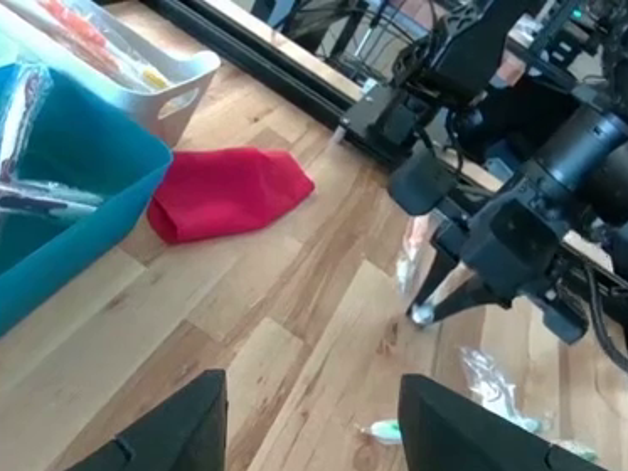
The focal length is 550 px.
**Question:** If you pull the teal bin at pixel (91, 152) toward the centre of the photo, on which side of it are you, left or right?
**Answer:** Right.

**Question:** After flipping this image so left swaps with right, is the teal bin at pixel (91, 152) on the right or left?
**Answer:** Right.

